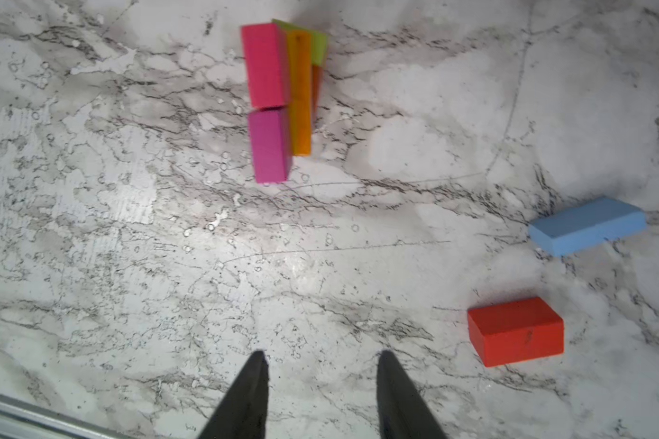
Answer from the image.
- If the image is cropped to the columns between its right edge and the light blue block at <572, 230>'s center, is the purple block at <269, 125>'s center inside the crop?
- no
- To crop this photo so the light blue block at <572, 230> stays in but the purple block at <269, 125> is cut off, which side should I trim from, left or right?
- left
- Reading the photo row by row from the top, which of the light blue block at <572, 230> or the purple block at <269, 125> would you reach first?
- the purple block
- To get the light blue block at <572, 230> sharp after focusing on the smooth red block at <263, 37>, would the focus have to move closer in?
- no
